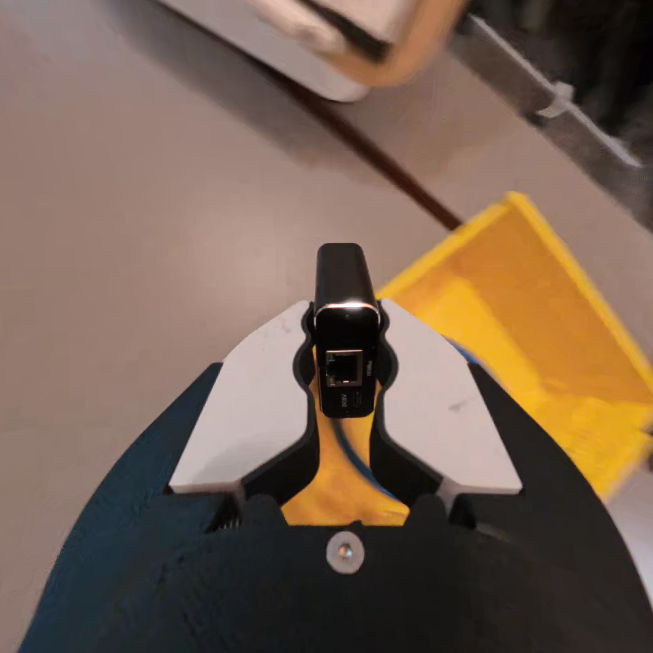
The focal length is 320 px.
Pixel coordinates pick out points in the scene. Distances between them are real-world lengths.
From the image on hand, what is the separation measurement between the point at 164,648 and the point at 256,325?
26.5 centimetres

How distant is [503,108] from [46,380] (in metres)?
0.530

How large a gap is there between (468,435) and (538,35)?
1.950m

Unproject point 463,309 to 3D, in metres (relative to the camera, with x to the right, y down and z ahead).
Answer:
(0.144, -0.017, 0.329)

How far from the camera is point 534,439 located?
0.069 meters

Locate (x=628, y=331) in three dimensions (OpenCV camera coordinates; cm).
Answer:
(35.3, 0.7, 35.7)

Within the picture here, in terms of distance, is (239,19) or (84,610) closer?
(84,610)

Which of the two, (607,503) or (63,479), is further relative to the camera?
(607,503)

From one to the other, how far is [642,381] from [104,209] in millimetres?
465

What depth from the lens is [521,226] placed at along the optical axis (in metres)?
0.244

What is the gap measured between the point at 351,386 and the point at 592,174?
1.706 metres

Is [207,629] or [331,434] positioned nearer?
[207,629]

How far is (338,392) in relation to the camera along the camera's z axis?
0.395 ft

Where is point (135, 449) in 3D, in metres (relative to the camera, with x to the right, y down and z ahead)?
(-0.040, 0.026, 0.072)

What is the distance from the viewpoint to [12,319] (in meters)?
0.274

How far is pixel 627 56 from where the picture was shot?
1.224 m

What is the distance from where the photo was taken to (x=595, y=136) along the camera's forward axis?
1.283 metres

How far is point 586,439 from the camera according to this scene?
26.0 centimetres

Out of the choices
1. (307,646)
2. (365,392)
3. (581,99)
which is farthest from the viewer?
(581,99)

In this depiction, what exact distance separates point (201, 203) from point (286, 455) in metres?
0.295

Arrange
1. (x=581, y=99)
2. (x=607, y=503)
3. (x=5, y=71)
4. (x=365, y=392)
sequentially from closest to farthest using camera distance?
(x=365, y=392) < (x=5, y=71) < (x=607, y=503) < (x=581, y=99)

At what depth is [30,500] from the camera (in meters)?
0.260

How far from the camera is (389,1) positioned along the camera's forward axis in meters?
0.206
